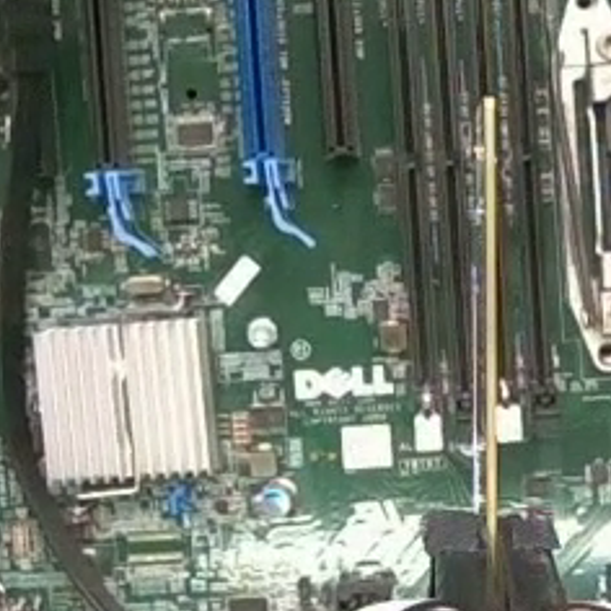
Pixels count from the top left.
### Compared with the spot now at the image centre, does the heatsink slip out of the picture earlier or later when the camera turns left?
Later

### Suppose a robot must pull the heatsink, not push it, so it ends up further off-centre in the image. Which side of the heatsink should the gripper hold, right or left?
Left

